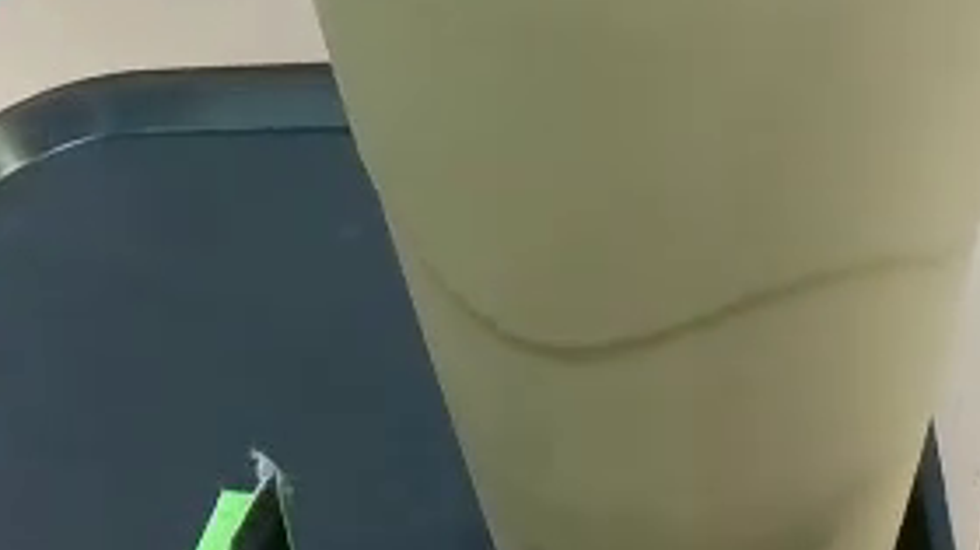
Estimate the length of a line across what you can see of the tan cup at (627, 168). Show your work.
True span ≈ 6.9 cm
Endpoints: (348, 110), (975, 242)
Span in pixels = √((975 - 348)² + (242 - 110)²) = 641 px
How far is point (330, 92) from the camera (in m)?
0.353
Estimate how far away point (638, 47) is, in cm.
10.2
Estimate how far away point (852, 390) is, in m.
0.141
